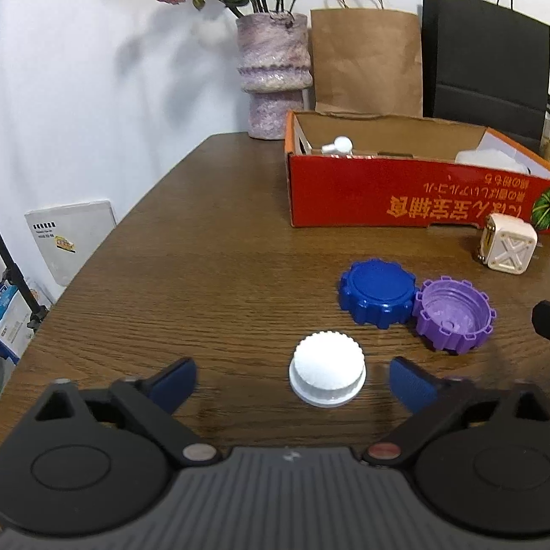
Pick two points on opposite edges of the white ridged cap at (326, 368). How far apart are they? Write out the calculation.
Physical span: about 4.0 cm
Endpoints: (324, 331), (329, 407)
Span in the image = sqrt((329 - 324)^2 + (407 - 331)^2) = 76 px
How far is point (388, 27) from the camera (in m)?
0.407
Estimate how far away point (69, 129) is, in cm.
61.0
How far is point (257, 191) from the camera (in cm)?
35.1
